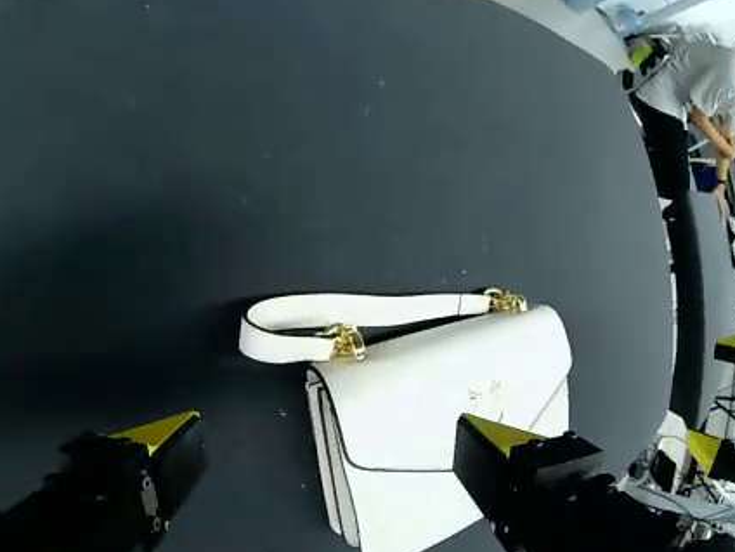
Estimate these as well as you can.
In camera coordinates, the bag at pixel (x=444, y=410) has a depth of 20.5 cm.
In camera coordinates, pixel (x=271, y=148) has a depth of 23.1 cm.
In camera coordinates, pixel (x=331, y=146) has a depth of 25.0 cm.
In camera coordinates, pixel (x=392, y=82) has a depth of 28.0 cm.
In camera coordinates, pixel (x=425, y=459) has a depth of 19.3 cm.
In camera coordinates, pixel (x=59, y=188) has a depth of 16.7 cm.
